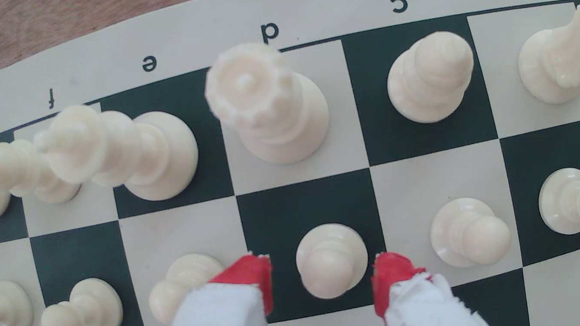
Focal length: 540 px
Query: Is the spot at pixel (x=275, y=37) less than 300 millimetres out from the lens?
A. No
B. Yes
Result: B
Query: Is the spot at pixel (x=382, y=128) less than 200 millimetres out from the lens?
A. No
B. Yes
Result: B
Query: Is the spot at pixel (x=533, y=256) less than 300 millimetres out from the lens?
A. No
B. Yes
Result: B
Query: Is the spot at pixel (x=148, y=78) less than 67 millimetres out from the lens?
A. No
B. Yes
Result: A
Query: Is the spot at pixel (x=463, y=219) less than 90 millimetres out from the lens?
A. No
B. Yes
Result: A
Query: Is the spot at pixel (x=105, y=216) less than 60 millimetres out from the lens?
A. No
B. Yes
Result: A
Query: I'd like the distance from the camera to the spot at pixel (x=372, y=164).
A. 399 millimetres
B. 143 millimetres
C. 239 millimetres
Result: B
